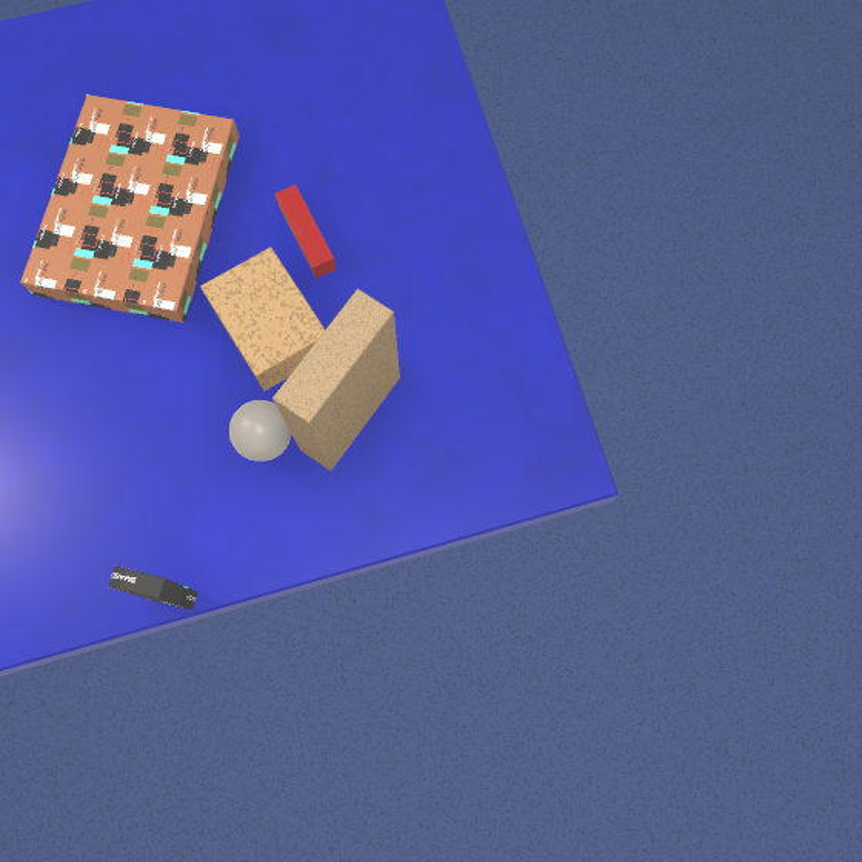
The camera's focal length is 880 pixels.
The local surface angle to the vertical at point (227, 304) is 90 degrees.
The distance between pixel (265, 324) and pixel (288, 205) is 11.9 centimetres.
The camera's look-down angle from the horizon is 74 degrees.
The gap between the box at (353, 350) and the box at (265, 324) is 2.9 centimetres.
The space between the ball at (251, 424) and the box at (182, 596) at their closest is 10.7 centimetres.
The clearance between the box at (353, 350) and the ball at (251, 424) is 0.6 centimetres.
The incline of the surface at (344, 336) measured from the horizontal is 0 degrees.
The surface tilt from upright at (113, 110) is 90 degrees.
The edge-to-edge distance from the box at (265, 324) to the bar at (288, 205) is 2.2 centimetres.
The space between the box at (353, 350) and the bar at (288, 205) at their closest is 8.7 centimetres.
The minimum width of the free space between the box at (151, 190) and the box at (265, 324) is 1.7 centimetres.
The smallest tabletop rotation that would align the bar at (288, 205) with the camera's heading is 27 degrees.
